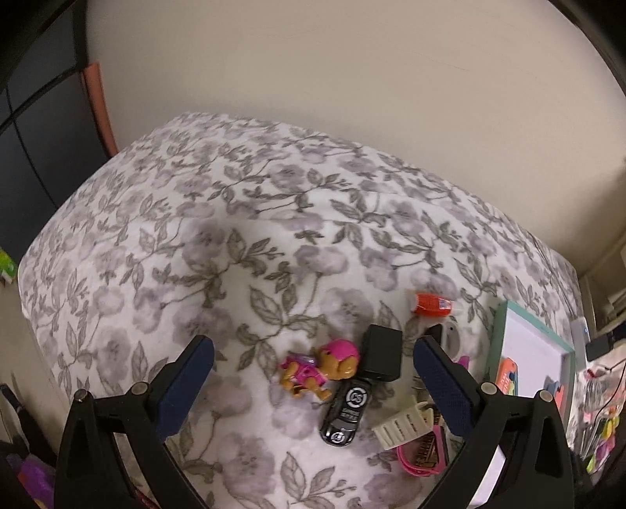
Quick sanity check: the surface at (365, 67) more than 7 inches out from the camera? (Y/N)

Y

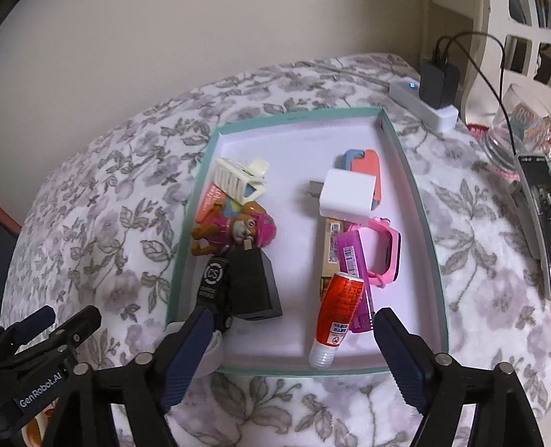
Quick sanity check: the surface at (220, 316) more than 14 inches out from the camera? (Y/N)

N

